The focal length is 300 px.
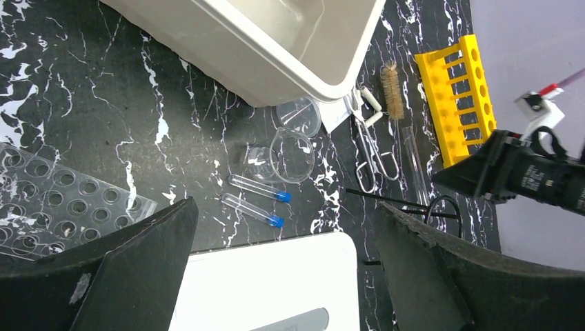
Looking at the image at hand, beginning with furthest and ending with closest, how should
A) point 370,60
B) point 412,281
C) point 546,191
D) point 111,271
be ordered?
point 370,60, point 546,191, point 412,281, point 111,271

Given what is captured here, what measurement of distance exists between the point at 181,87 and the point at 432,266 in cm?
31.3

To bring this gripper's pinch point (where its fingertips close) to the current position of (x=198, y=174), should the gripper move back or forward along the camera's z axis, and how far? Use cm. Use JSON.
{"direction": "forward", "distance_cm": 18.3}

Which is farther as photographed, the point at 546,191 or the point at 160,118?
the point at 546,191

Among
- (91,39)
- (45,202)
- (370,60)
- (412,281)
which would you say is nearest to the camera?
(412,281)

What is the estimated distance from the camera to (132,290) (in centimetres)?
8.9

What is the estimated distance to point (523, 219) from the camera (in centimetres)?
67.7

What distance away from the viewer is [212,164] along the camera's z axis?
1.122ft

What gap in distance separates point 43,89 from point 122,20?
4.05 inches

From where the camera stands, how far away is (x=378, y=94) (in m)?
0.503

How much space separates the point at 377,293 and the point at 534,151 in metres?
0.298

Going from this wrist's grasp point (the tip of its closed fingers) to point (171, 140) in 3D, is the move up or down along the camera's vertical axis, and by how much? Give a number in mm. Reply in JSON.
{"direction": "up", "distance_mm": 48}

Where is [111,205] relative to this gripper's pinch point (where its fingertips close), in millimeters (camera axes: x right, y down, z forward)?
(-163, 17, 129)

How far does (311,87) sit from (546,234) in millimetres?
716

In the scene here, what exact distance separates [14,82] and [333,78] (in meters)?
0.279

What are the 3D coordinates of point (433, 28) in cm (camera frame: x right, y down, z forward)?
(30.3, -29.0, 61.1)

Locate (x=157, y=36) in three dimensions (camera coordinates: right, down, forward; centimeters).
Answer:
(-13.3, -13.6, 30.4)

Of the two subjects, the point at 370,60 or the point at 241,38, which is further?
the point at 370,60

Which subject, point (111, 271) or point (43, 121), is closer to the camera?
point (111, 271)

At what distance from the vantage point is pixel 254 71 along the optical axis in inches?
10.77

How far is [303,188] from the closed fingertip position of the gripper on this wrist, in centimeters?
25.9

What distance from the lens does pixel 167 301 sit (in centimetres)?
11.5

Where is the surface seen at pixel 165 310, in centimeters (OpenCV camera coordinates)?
(-4.7, 5.5, 11.4)

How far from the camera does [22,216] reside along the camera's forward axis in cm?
24.8

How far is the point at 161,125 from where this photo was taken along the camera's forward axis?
1.036 ft

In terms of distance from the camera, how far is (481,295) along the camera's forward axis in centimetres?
6.6
